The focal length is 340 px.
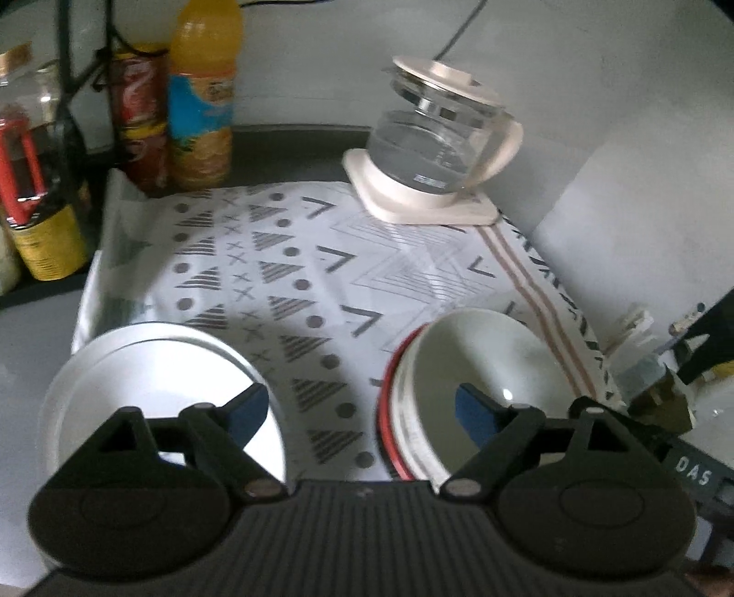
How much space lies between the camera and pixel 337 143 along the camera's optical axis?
1.631 ft

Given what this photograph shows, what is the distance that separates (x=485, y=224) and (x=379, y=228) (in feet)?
0.599

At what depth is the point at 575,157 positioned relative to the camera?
0.801m

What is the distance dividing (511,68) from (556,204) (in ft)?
2.082

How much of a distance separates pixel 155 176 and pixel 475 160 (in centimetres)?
42.0

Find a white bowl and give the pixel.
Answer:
(486, 368)

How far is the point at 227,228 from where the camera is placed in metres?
0.374

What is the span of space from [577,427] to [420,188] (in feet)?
1.272

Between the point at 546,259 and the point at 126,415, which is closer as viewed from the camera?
the point at 126,415

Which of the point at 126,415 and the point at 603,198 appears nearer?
the point at 126,415

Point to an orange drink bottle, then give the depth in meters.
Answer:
(202,92), 0.284 meters

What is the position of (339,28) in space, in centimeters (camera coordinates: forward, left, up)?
(34.7, 3.2, 37.1)

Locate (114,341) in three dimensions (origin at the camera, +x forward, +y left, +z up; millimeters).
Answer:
(230, 208, -30)

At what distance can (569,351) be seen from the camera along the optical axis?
415 millimetres

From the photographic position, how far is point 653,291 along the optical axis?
733 millimetres

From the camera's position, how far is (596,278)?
0.911 meters

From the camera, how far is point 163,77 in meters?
0.277

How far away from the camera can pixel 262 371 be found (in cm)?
29.1

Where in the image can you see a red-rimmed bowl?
(385, 414)

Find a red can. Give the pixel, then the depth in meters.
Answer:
(138, 115), 0.286 meters

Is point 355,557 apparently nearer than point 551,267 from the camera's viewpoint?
Yes

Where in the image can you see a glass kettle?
(441,143)

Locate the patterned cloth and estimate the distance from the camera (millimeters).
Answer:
(298, 276), 362 millimeters
